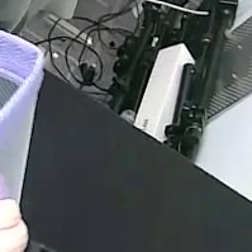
I'd like to know the distance between the surface at (145,167) and the surface at (191,231). No need to be exact. Reply in plain English. -> Just about 62mm.
depth from camera for the surface at (67,170)
No need to be exact. Reply in plain English. -> About 430mm from the camera.
Please tell me the depth of the surface at (68,246) as seen from the camera. No need to be exact. Reply in plain English. -> The camera is 404mm from the surface at (68,246).
Measure the straight-line distance from the surface at (67,170) to the surface at (184,212). No need to be exact. Reply in plain English. -> Roughly 105mm in a straight line.
How far into the scene is the surface at (191,231), counting from the camera? No need to be exact. Reply in plain English. -> The depth is 467mm.
Guess how far the surface at (145,167) is from the lens. No need to be exact. Reply in plain English. -> The surface at (145,167) sits about 469mm away.
